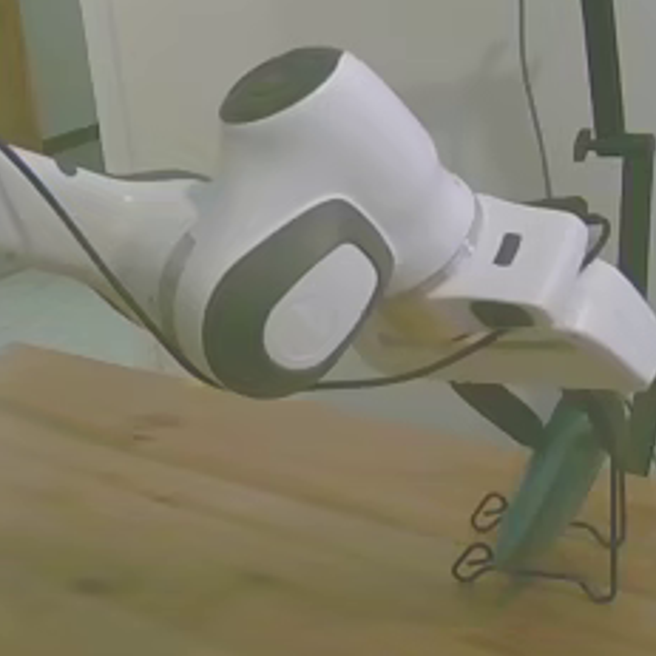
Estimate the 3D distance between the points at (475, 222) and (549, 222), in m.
0.038
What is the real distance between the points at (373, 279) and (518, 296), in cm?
8.0
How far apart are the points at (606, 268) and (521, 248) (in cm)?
4.7
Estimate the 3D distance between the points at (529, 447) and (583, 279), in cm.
19.8
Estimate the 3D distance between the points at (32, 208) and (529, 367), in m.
0.297
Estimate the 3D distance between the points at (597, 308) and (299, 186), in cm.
17.3
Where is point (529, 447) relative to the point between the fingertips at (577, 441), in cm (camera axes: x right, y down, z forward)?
-2.6, 0.7, 1.7
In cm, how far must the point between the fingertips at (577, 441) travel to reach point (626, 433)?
4.5
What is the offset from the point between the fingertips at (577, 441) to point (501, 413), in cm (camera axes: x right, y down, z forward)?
-5.0, -1.9, -0.1
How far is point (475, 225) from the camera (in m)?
0.596
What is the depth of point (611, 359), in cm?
58.3
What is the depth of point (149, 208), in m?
0.623
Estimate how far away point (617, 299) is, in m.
0.584
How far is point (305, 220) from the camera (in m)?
0.540
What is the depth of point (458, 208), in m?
0.591
